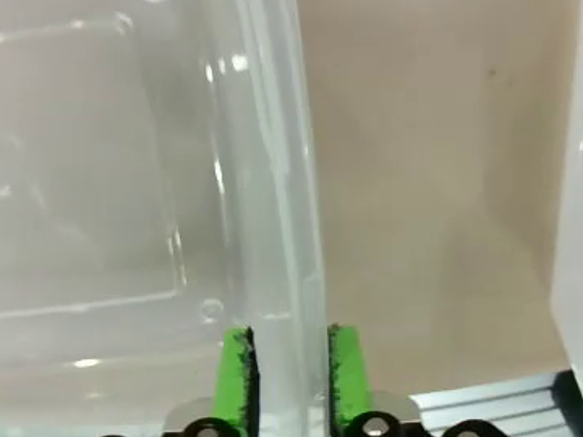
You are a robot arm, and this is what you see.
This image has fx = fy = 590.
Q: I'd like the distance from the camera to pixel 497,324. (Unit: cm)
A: 25.3
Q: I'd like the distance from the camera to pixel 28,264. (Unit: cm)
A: 22.0
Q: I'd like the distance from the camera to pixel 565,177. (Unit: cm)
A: 21.9
